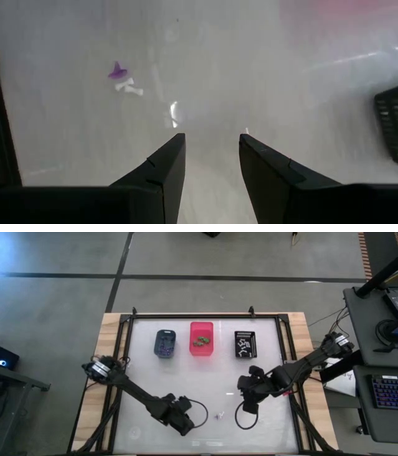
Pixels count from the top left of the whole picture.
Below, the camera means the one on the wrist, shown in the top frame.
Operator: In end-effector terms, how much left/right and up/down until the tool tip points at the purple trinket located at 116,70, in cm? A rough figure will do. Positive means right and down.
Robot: [-12, -1]
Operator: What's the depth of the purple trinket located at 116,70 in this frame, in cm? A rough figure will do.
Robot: 26
